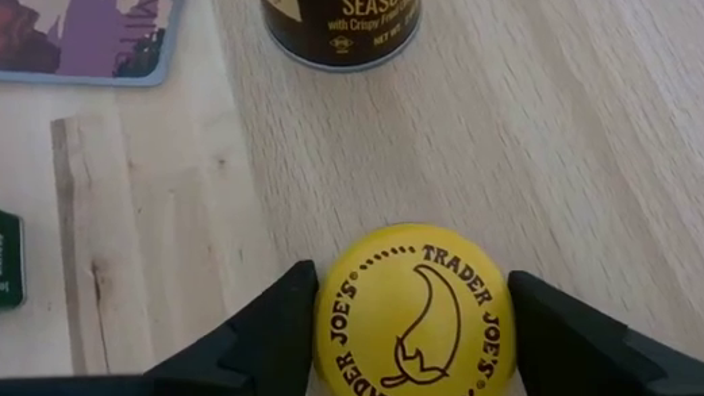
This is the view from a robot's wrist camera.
From the lens, the point at x=193, y=258 is about 26 centimeters away.
As far as I can tell, the light wooden shelf located at x=641, y=116 is 28 centimeters from the camera.
From the lens, the yellow-topped spice jar located at x=414, y=325 is about 9 centimeters away.
Of the two, the point at x=630, y=365 and the point at x=45, y=310, the one nearest the camera is the point at x=630, y=365.
The z-distance from the camera to the point at x=400, y=12 is 25 centimeters.
